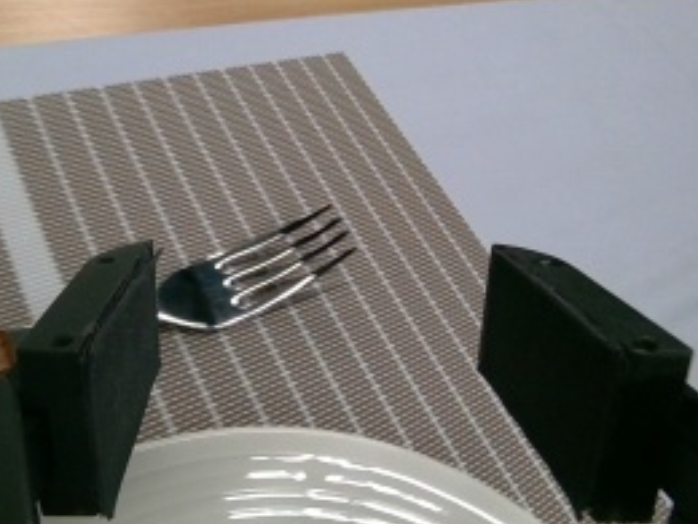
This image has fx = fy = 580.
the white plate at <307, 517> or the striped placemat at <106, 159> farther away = striped placemat
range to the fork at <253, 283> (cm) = 18.6
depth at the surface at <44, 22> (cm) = 23.6
